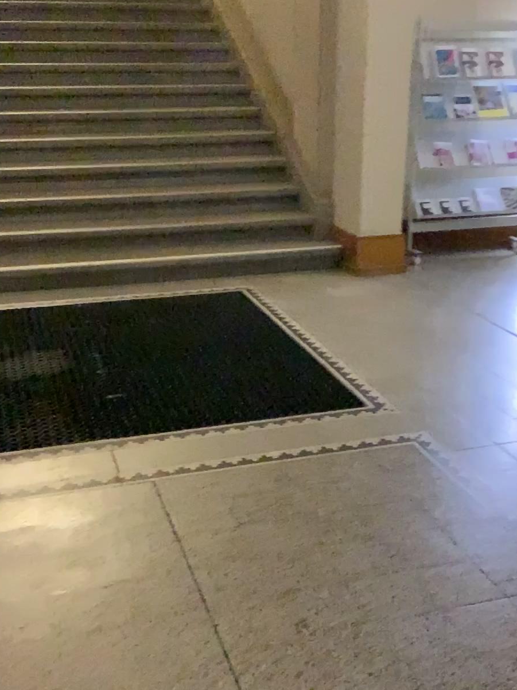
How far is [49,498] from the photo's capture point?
306 cm

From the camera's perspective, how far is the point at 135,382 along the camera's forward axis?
4.07 m

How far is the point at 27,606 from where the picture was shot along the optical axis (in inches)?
96.8

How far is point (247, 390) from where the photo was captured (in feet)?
13.0

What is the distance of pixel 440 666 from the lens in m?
2.20

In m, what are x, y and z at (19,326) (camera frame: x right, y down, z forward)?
(-1.28, -0.10, 4.88)

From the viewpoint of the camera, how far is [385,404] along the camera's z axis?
3.82m

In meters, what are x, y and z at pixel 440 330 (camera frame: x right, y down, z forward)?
(0.96, -0.07, 4.78)

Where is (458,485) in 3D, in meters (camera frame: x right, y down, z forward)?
(0.69, 0.48, 3.11)

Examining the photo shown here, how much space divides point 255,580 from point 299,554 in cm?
19

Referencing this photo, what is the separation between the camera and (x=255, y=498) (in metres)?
3.03

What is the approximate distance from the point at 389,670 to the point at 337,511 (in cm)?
80

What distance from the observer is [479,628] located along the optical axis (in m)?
2.34

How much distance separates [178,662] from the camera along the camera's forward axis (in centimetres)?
223
